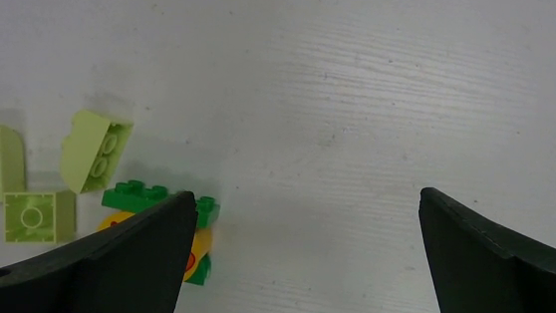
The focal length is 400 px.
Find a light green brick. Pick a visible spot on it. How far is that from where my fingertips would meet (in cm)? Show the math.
Where the fingertips would meet: at (307, 198), depth ~ 14.9 cm
Light green brick: at (94, 145), depth ~ 22.8 cm
Ahead = object depth - fingertip depth = 22.8 - 14.9 = 7.9 cm
Right of the fingertips ~ -12.7 cm
Down from the fingertips ~ -2.1 cm
Straight-line distance = sqrt(ahead**2 + right**2 + down**2) = sqrt(7.9**2 + (-12.7)**2 + (-2.1)**2) = 15.1 cm
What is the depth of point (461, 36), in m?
0.265
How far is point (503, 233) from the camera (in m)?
0.096
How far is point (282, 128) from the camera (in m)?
0.262
